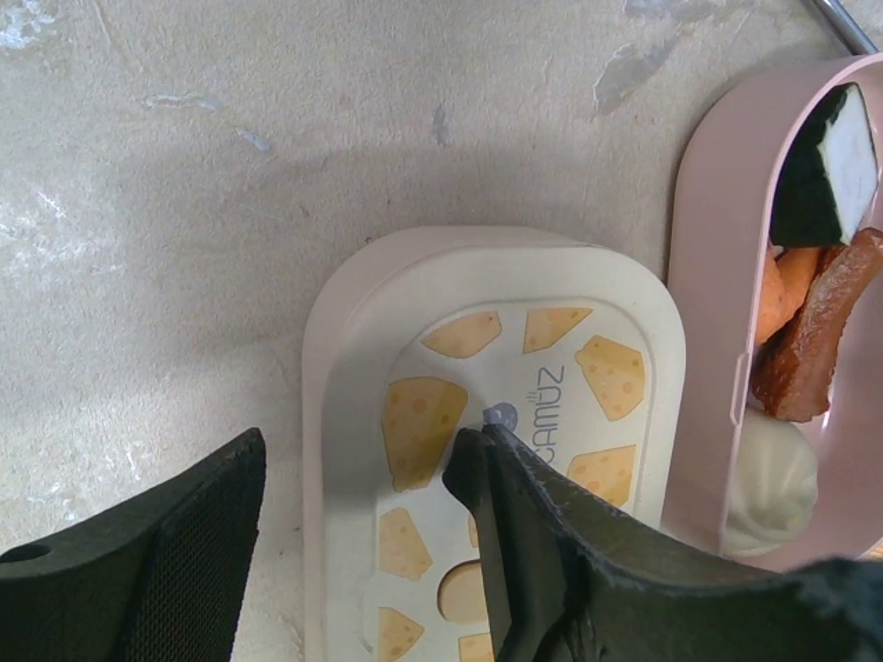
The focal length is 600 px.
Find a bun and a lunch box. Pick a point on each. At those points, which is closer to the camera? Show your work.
Bun: at (773, 468), depth ≈ 21.0 cm
Lunch box: at (702, 276), depth ≈ 18.9 cm
Compare the depths: 18.9 < 21.0
Answer: lunch box
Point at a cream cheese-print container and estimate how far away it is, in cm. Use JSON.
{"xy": [559, 297], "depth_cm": 14.2}
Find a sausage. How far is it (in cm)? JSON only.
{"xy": [821, 331], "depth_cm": 21.0}
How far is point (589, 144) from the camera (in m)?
0.188
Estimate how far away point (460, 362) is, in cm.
13.8
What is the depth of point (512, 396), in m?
0.145
